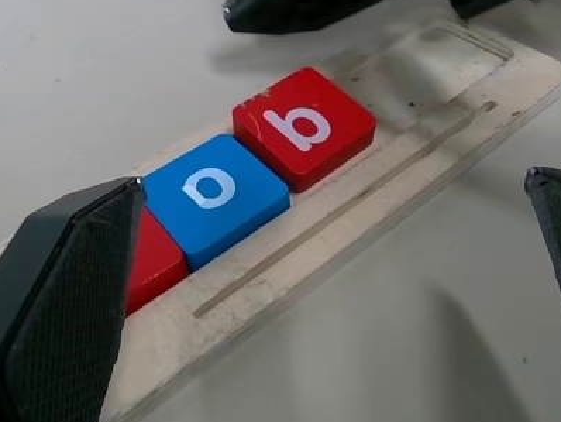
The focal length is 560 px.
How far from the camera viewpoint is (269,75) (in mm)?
191

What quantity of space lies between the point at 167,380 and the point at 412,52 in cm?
13.3

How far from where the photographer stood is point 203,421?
0.375ft

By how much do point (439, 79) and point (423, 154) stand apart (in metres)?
0.035

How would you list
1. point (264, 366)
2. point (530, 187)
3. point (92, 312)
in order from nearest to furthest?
point (92, 312) < point (530, 187) < point (264, 366)

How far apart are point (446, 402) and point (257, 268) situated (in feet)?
0.165

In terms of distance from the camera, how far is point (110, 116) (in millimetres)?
183

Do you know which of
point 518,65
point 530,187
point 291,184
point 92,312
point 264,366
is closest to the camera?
point 92,312

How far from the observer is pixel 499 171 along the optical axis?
0.501ft

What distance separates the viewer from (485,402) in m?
0.112

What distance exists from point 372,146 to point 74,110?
100mm

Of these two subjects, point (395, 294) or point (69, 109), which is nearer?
point (395, 294)

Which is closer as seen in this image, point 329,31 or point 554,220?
point 554,220

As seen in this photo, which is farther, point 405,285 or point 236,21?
point 236,21

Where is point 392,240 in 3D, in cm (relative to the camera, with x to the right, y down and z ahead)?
(2.8, 0.7, 14.0)

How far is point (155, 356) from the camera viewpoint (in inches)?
4.82

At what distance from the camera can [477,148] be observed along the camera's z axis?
158 millimetres

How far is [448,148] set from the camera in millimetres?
159

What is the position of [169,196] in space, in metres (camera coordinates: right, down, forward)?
(-0.028, -0.004, 0.144)

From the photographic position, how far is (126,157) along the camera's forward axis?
17.0 cm

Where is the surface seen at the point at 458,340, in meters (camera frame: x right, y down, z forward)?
(0.038, 0.028, 0.122)

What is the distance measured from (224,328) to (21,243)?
6.0 cm
